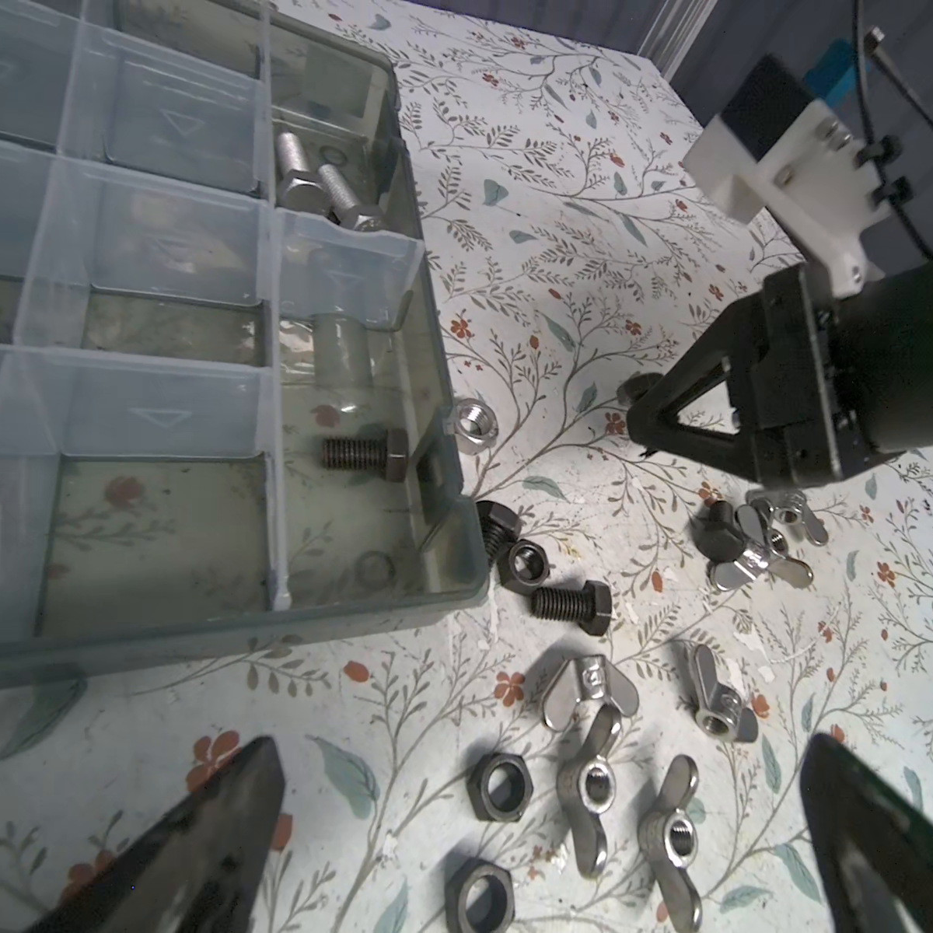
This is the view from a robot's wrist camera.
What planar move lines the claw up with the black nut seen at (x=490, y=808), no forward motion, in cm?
1.6 cm to the left, 9.7 cm down

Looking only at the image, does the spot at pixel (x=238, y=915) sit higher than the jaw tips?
no

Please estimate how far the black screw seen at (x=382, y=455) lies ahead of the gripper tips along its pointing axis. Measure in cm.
14.2 cm

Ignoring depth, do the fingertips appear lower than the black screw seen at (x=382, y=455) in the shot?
yes

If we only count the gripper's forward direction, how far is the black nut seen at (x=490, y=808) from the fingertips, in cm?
5.4 cm

